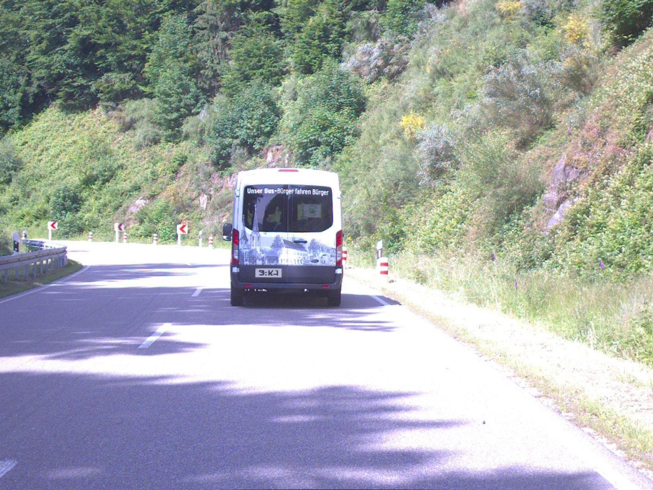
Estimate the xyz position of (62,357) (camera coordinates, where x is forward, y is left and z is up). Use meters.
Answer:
(15.66, 2.96, -1.25)

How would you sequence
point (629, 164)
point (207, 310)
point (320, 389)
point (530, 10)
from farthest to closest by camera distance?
point (530, 10), point (629, 164), point (207, 310), point (320, 389)

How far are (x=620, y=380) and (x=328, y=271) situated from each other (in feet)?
36.2

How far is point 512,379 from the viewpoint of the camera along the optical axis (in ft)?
44.3

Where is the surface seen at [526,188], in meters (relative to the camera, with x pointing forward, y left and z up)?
(33.91, -4.85, 1.35)

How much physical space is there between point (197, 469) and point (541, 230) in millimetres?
24908

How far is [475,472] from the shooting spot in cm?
860

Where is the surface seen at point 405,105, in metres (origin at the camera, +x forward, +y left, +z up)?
(75.51, -4.29, 7.46)

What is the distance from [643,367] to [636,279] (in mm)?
7418

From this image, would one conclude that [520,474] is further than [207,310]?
No

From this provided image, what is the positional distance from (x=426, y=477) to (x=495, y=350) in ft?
27.3

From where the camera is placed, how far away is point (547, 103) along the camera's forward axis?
1514 inches

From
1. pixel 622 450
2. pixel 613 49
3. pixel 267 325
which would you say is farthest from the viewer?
pixel 613 49

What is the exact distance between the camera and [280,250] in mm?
23844

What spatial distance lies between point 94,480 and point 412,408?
3764mm

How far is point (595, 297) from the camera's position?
2265cm

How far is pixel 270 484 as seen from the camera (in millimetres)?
8214

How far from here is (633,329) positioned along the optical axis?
56.9 ft

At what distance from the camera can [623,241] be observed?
24.5 metres

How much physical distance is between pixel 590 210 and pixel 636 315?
1135 centimetres

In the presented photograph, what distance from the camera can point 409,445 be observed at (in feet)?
31.5

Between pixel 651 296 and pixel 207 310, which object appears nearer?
pixel 651 296

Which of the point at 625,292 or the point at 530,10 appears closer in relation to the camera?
the point at 625,292
